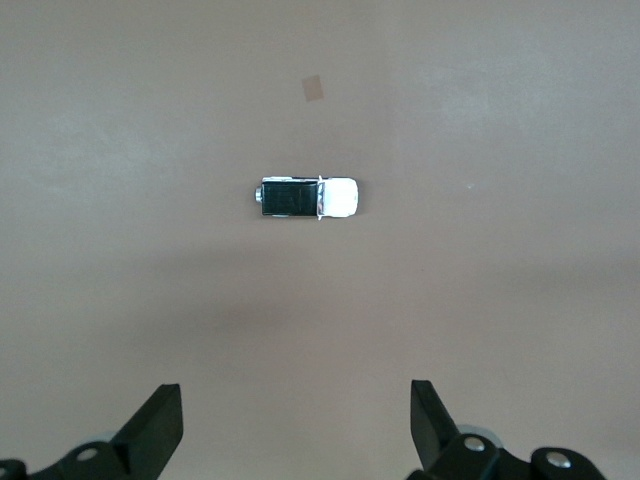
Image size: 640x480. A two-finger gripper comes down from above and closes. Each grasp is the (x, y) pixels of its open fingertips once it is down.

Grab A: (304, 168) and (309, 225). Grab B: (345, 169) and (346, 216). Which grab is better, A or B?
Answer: A

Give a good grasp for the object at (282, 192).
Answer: [[306, 170], [306, 222]]

